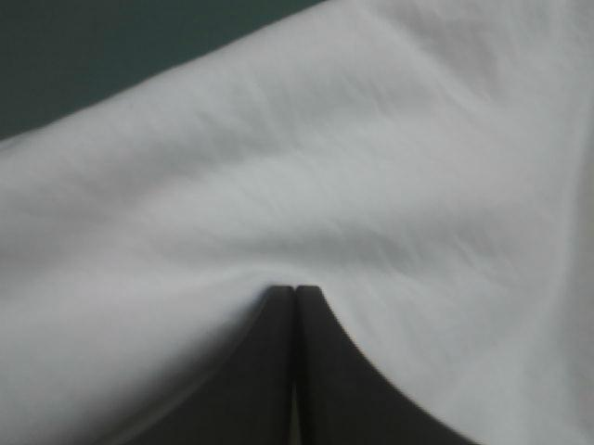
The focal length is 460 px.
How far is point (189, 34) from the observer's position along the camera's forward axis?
0.393ft

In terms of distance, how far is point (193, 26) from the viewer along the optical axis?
0.121 m

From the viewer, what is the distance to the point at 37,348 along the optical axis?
0.091 meters

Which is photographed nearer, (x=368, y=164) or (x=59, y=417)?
(x=59, y=417)

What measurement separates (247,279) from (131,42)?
6.5 cm

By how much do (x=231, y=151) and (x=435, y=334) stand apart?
0.083 metres

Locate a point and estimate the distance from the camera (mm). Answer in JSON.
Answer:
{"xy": [294, 289], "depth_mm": 115}

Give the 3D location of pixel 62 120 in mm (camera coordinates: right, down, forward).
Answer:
(-51, -18, 103)

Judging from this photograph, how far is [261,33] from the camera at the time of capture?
5.15 inches

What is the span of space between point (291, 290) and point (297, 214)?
0.020m

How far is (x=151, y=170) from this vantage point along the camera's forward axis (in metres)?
0.107

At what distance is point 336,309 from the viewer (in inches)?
4.95

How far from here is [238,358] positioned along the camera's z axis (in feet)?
0.271

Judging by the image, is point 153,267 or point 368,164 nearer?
point 153,267

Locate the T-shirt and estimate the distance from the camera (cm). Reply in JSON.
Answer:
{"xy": [354, 157], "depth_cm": 13.6}

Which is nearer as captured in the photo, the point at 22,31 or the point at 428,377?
the point at 22,31

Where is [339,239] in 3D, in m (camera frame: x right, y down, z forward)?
(0.013, 0.011, 0.128)

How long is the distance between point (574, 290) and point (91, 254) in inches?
6.51

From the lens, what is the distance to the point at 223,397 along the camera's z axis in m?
0.070
